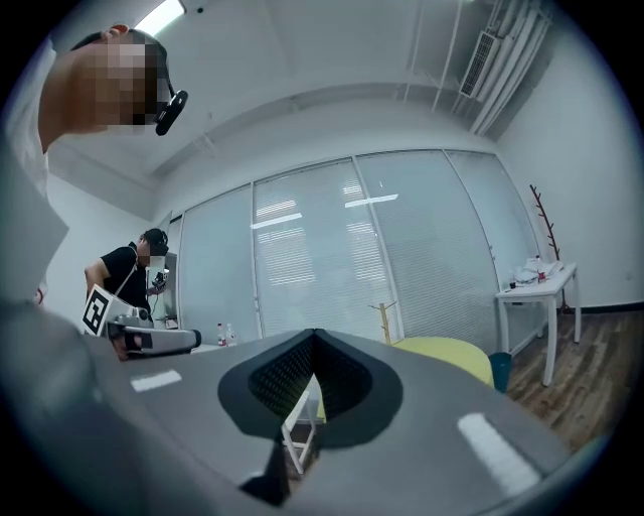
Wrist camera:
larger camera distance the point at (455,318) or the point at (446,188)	point at (446,188)
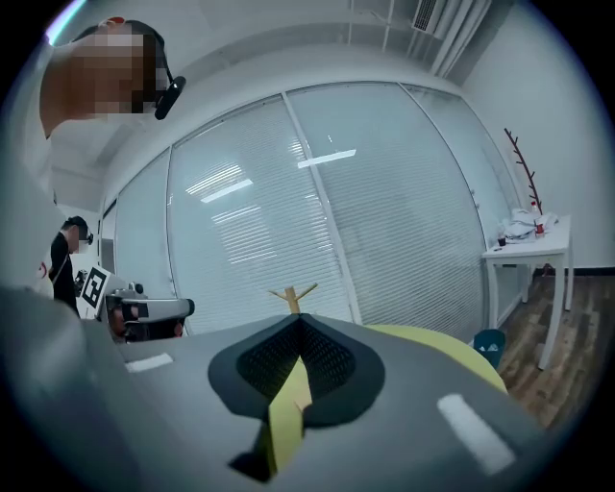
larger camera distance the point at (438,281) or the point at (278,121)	point at (278,121)
